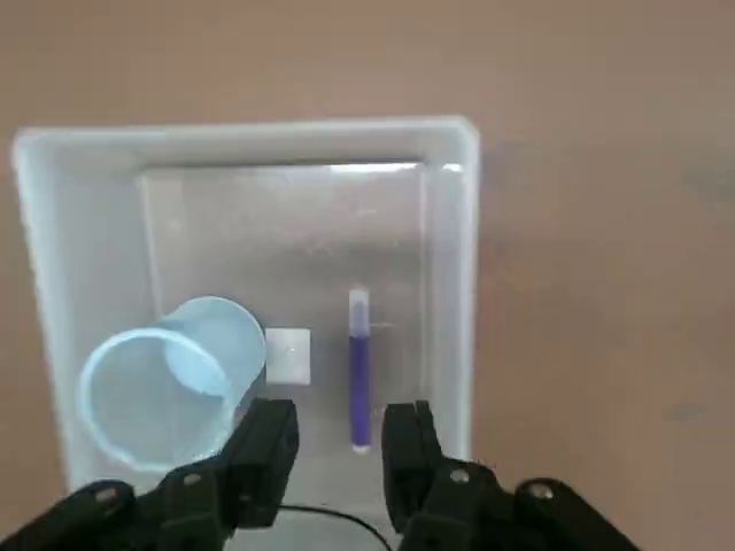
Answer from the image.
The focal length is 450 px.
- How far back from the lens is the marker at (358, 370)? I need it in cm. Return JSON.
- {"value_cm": 35.3}
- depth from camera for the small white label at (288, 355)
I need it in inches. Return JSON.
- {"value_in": 14.0}
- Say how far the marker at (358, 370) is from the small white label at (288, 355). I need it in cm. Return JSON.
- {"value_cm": 5.7}
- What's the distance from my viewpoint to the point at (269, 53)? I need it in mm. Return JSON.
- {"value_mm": 317}
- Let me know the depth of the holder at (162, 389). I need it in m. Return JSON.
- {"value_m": 0.347}
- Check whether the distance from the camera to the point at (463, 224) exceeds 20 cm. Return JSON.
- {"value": true}
